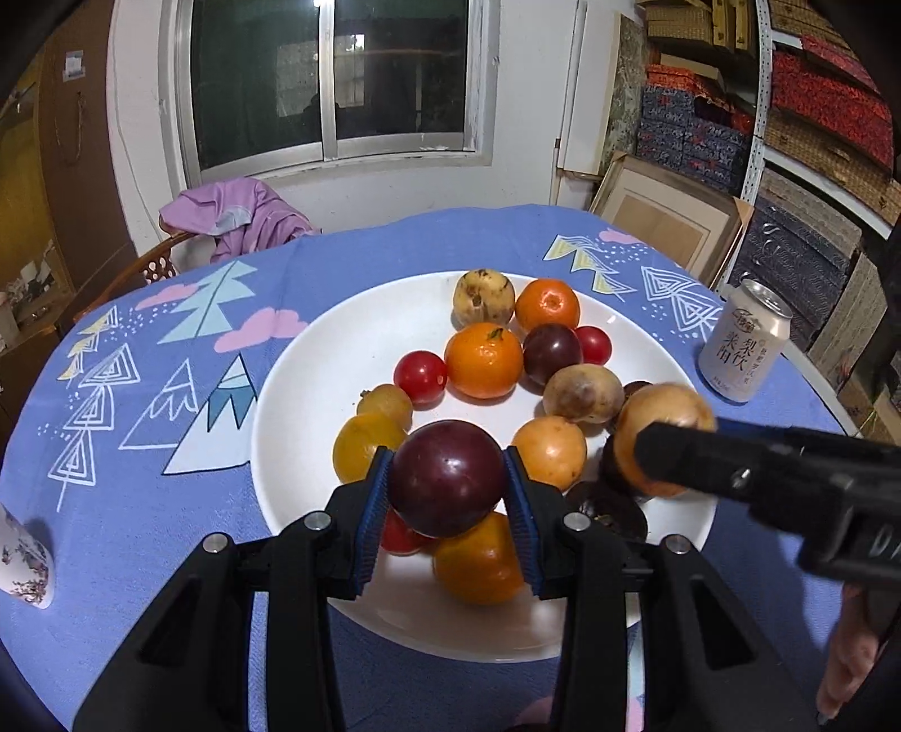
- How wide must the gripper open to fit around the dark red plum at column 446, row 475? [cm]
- 3.8 cm
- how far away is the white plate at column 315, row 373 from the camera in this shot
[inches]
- 7.7 in
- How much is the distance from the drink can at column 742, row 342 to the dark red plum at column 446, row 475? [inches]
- 9.8 in
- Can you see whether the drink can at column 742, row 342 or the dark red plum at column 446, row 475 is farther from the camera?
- the drink can
